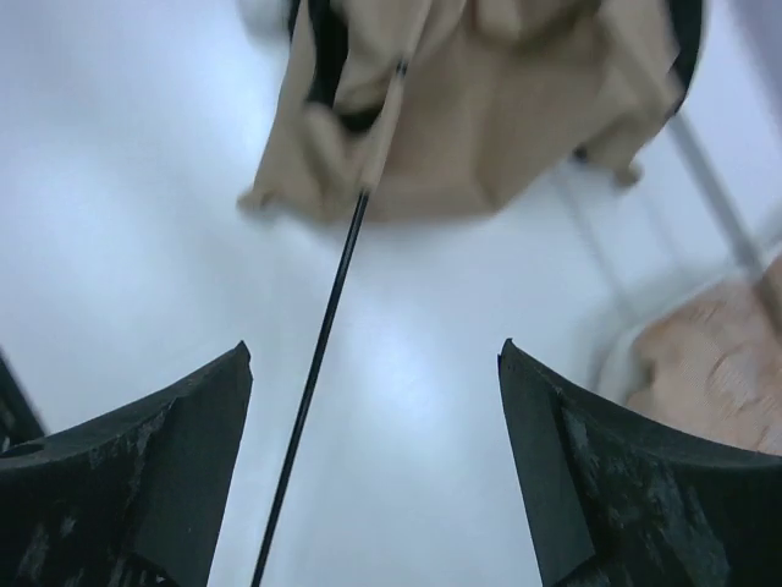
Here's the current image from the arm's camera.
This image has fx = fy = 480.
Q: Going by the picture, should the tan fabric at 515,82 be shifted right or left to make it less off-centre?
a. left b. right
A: a.
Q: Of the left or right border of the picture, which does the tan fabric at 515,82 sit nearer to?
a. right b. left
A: a.
